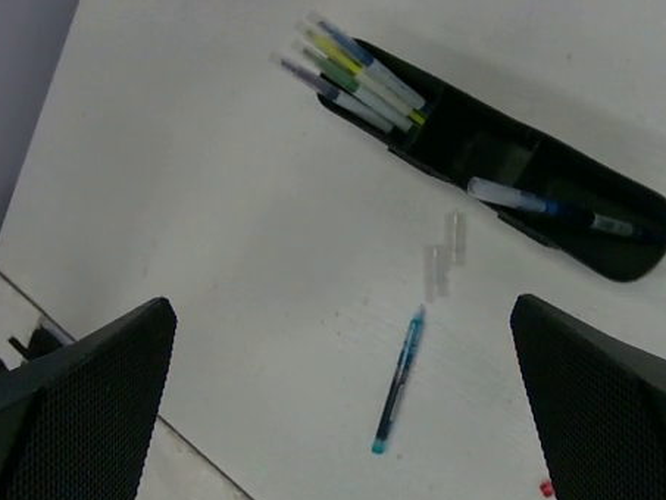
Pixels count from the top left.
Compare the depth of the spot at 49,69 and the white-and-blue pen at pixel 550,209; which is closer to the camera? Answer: white-and-blue pen at pixel 550,209
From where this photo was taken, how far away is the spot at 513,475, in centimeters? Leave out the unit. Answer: 42
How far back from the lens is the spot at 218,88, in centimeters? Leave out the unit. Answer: 57
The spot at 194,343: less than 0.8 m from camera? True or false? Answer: True.
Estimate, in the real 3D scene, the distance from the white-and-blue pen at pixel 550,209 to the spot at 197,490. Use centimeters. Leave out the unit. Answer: 42
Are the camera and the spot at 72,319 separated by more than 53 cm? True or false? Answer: True.
